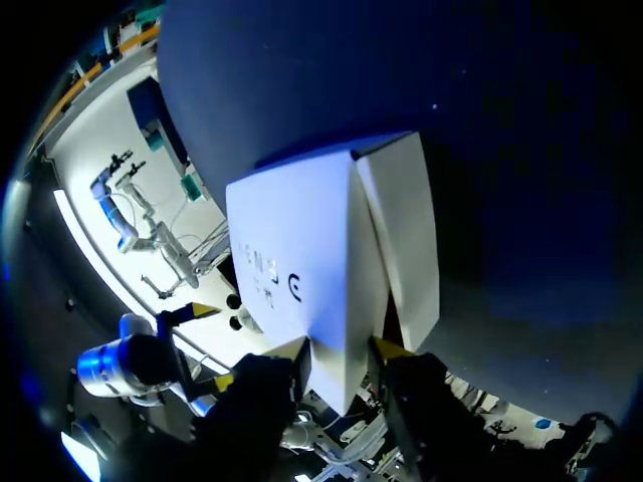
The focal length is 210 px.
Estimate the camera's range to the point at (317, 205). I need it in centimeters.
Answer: 8.1 centimeters
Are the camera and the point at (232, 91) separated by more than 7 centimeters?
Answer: yes
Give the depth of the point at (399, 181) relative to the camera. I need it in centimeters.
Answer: 7.4 centimeters
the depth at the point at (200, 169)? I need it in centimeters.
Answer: 47.8 centimeters
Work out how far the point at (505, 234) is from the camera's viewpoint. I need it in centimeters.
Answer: 7.1 centimeters
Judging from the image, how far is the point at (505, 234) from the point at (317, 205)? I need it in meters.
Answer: 0.084 meters
